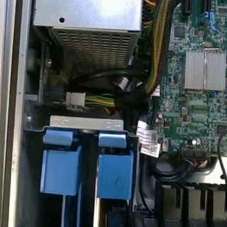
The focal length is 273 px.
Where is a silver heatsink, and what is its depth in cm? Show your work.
Location: (204, 69)
Endpoints: (184, 69), (225, 69)
Size in pixels = 225 - 184 = 41 px
Actual size ~ 4.3 cm
Depth = focal length * actual size / size in pixels = 273 * 4.3 / 41 = 28.6 cm
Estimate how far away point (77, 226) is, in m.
0.199
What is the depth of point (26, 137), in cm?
15.6
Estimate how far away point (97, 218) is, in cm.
16.7
